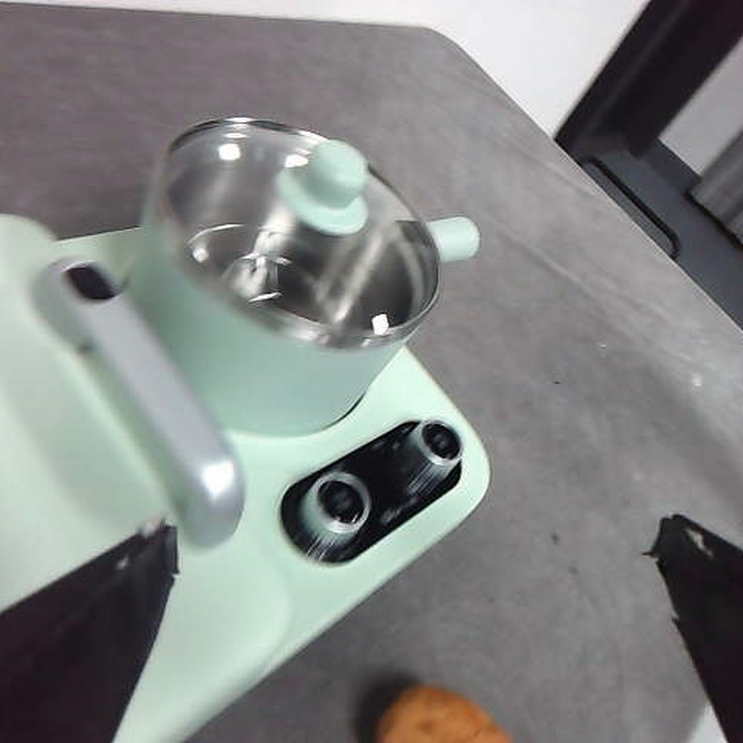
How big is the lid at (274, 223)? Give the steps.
Actual size ≈ 15.3 cm
Edge pixels: (157, 185), (437, 278)
Size in the image = √((437 - 157)² + (278 - 185)²) = 295 px
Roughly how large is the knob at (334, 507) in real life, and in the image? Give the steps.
Actual size ≈ 3.8 cm
Edge pixels: (310, 533), (361, 481)
Size in the image = √((361 - 310)² + (533 - 481)²) = 73 px
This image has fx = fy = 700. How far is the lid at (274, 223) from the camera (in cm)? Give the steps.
Distance = focal length × actual size / size in the image = 700 × 15.3 / 295 = 36.3 cm
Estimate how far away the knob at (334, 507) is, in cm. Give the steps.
Distance = focal length × actual size / size in the image = 700 × 3.8 / 73 = 36.4 cm
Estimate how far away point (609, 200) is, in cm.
95.2
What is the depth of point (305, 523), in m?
0.357
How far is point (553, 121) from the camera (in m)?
1.621
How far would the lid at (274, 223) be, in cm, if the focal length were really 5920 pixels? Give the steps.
Distance = focal length × actual size / size in the image = 5920 × 15.3 / 295 = 307.0 cm
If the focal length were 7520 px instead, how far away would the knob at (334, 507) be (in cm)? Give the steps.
Distance = focal length × actual size / size in the image = 7520 × 3.8 / 73 = 391.5 cm
